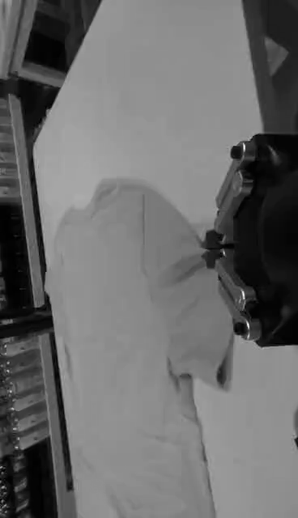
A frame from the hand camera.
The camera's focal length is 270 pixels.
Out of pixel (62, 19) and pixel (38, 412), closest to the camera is pixel (38, 412).
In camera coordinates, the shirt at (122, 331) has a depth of 0.376 m.
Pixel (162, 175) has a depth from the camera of 0.279 m.
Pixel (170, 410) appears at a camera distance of 0.301 m.
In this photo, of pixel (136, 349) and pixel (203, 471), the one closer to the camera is pixel (203, 471).
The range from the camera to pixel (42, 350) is 1.067 m.
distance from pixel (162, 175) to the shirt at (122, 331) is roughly 0.220 m
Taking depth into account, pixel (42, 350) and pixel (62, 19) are 2.267 m apart.
